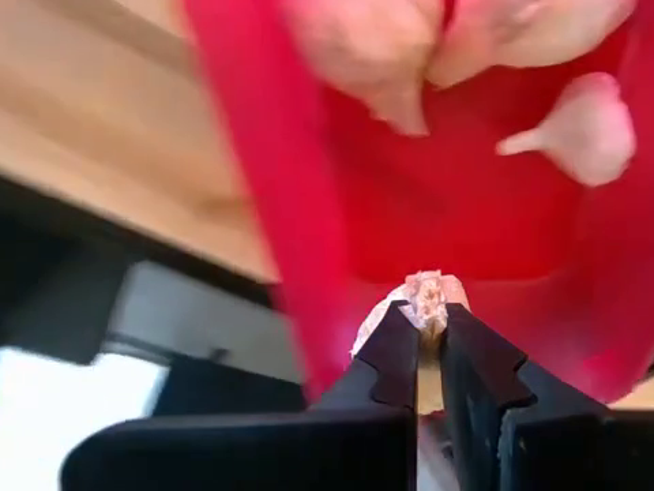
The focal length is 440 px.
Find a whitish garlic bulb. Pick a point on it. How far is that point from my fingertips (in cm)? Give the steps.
Where the fingertips would meet: at (438, 322), depth ≈ 10.9 cm
Whitish garlic bulb: at (585, 134), depth ≈ 14.0 cm
Forward = object depth - fingertip depth = 14.0 - 10.9 = 3.1 cm
Right of the fingertips ≈ 5.0 cm
Down from the fingertips ≈ -5.4 cm
Straight-line distance = sqrt(forward^2 + right^2 + down^2) = sqrt(3.1^2 + 5.0^2 + (-5.4)^2) = 8.0 cm
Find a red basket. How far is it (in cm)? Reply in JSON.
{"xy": [575, 259], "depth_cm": 21.1}
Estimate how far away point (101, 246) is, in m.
0.215
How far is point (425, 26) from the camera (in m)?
0.119
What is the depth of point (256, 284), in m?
0.235
